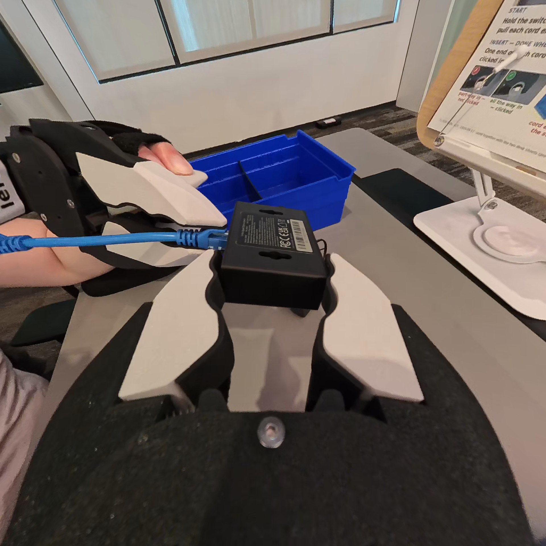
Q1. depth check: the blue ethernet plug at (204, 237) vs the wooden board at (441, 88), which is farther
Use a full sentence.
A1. Between the blue ethernet plug at (204, 237) and the wooden board at (441, 88), the object deeper in the scene is the wooden board.

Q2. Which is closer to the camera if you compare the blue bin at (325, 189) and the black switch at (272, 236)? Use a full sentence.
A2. Comparing the blue bin at (325, 189) and the black switch at (272, 236), the smaller distance from the camera belongs to the black switch.

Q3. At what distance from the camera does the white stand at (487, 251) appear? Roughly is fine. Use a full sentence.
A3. The distance from the camera to the white stand at (487, 251) is 334 millimetres.

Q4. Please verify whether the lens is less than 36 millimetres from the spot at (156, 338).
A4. No.

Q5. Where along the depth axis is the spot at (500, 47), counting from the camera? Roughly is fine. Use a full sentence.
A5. In camera coordinates, the spot at (500, 47) has a depth of 246 millimetres.

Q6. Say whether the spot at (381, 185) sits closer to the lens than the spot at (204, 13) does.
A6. Yes.

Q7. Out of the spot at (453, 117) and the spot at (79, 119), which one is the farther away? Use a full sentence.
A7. Checking the spot at (453, 117) against the spot at (79, 119), the farther from the camera turns out to be the spot at (79, 119).

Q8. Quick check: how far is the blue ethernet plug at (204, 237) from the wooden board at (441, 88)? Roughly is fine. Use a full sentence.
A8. The direct distance between the blue ethernet plug at (204, 237) and the wooden board at (441, 88) works out to 381 millimetres.

